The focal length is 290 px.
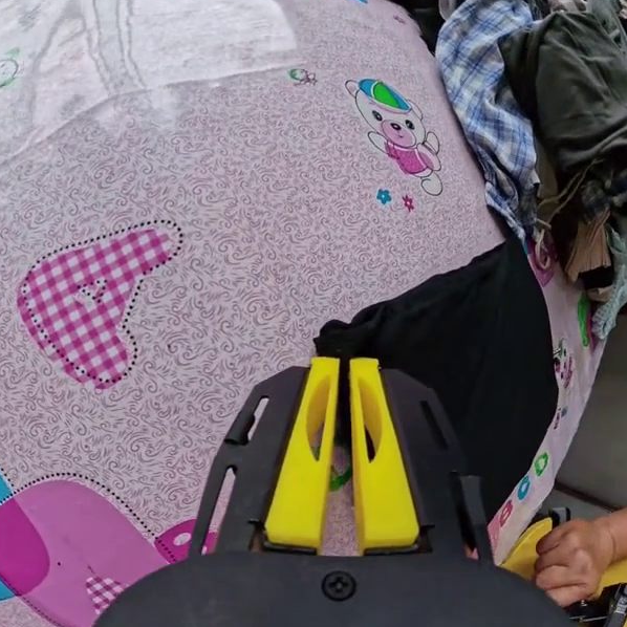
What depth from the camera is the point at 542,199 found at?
484 millimetres

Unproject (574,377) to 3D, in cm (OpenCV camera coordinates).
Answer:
(74.0, 15.2, 62.6)

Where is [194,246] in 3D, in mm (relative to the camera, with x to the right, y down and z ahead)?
(-89, -52, 214)

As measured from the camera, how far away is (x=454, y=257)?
0.366 meters

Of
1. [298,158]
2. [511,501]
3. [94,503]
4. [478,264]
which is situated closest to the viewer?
[94,503]

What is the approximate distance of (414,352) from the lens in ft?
0.872

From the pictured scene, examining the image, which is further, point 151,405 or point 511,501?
point 511,501

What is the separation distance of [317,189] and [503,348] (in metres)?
0.313

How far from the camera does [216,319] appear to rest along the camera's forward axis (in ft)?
0.710

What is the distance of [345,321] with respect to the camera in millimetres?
270

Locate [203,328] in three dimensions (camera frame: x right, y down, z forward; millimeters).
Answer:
(-81, 9, 212)

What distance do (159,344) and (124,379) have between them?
0.122 feet

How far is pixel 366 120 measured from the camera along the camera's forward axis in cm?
31.9

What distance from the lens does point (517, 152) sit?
0.374 metres

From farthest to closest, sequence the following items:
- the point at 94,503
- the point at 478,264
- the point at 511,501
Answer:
the point at 511,501 → the point at 478,264 → the point at 94,503

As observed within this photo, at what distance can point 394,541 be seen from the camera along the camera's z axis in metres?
0.053

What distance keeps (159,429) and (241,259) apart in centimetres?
14.4

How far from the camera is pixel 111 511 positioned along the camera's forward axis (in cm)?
16.7

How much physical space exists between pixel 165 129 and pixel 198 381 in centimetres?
21.0

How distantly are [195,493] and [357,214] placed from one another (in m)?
0.295

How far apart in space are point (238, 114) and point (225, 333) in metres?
0.204

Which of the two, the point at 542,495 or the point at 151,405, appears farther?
the point at 542,495

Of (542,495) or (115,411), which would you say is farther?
(542,495)
